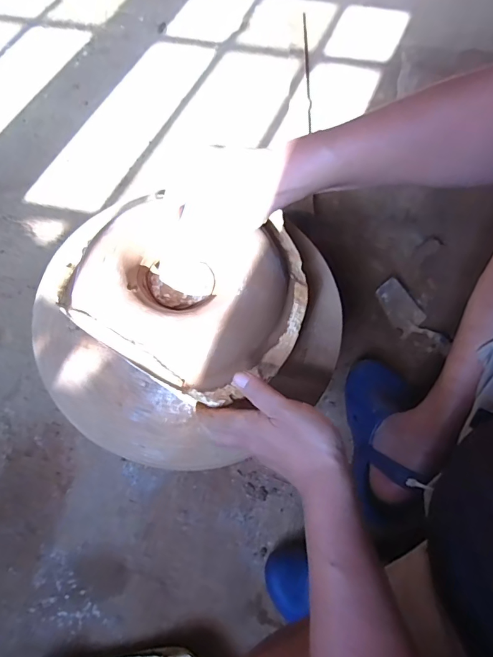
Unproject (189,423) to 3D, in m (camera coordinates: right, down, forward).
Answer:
(-0.069, 0.112, 0.490)

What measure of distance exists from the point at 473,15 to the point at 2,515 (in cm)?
195.2

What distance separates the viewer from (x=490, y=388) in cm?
55.1

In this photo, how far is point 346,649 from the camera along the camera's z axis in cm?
28.2

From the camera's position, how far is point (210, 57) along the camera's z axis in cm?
120.9

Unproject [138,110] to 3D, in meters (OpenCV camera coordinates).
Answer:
(-0.290, -0.577, 1.081)

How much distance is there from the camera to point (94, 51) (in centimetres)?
116.5

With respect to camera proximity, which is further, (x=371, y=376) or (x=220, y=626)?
(x=371, y=376)

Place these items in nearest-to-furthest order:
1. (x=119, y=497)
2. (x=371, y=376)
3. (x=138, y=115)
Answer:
(x=119, y=497) < (x=371, y=376) < (x=138, y=115)

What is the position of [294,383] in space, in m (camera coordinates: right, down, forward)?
(0.055, 0.065, 0.507)

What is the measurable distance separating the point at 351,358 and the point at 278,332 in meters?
0.452

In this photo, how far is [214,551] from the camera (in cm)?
68.9

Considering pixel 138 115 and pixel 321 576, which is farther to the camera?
pixel 138 115

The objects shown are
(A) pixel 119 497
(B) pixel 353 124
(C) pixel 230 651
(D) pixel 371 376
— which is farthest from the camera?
(D) pixel 371 376

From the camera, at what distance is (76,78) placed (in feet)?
3.639

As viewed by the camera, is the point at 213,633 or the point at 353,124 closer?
the point at 353,124

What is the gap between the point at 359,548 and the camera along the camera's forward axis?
320 millimetres

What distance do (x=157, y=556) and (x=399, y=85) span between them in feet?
4.266

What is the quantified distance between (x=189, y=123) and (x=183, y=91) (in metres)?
0.154

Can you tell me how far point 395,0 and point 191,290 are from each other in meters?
1.603

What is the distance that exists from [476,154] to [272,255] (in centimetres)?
20.9

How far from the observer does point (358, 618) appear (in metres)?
0.293

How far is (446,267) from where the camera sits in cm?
90.8
